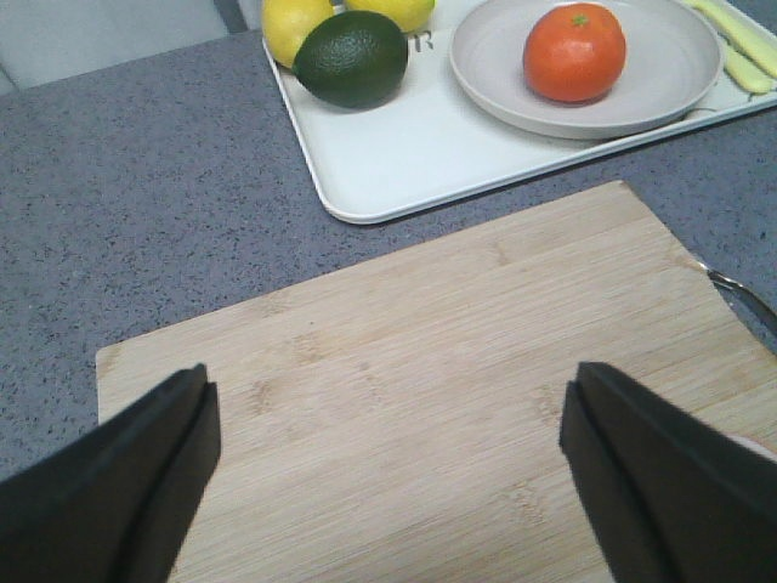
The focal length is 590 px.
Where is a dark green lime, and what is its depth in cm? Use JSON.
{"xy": [352, 60], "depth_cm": 42.7}
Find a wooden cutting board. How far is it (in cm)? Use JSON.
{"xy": [392, 383], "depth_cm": 30.2}
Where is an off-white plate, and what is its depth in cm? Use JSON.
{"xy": [673, 67], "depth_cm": 47.0}
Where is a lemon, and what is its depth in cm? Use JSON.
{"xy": [289, 21], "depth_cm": 46.3}
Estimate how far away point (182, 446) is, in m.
0.10
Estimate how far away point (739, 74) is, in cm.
44.7
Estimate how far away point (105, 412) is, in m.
0.30
